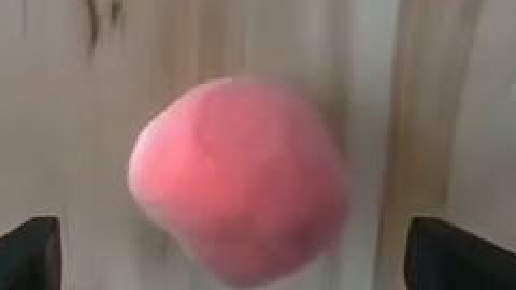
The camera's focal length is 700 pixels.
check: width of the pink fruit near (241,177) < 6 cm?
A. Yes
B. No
A
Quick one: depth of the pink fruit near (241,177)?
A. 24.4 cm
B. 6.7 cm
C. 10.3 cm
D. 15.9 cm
C
